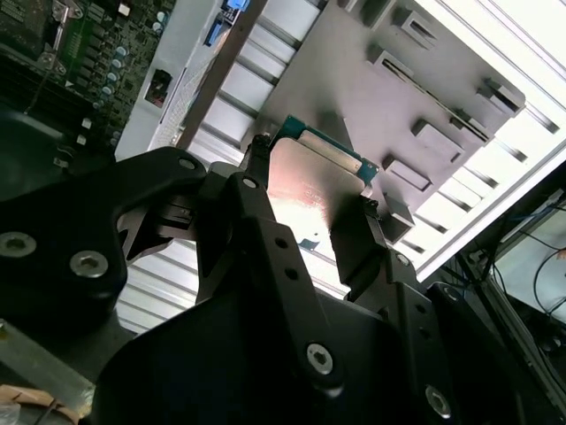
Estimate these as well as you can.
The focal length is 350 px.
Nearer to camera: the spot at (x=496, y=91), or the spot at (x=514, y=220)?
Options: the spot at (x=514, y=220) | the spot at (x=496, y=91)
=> the spot at (x=496, y=91)
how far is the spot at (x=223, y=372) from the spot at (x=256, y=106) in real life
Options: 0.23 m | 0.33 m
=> 0.33 m
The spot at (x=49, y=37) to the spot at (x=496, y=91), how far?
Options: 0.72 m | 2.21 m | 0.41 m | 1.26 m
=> 0.41 m
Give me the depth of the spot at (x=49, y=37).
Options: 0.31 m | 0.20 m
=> 0.31 m
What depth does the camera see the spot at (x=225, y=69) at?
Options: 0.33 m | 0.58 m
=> 0.33 m
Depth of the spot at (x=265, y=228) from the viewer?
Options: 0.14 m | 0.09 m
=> 0.09 m
